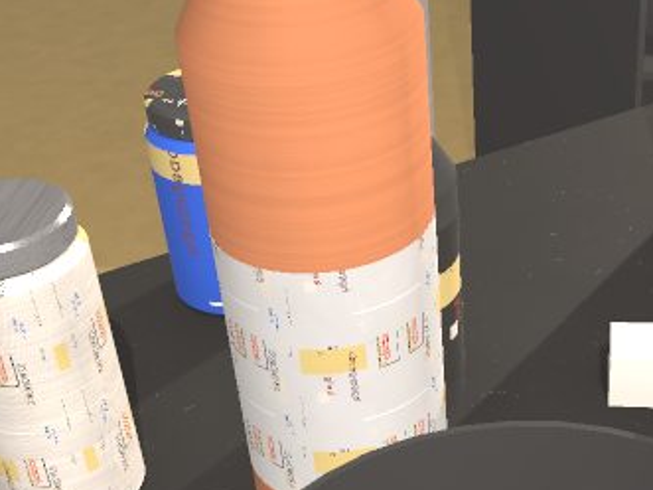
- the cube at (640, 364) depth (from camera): 586 mm
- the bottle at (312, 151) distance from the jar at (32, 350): 163 mm
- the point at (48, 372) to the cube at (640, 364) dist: 277 mm
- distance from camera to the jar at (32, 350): 509 mm
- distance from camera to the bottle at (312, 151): 420 mm
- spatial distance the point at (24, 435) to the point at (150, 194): 2028 mm
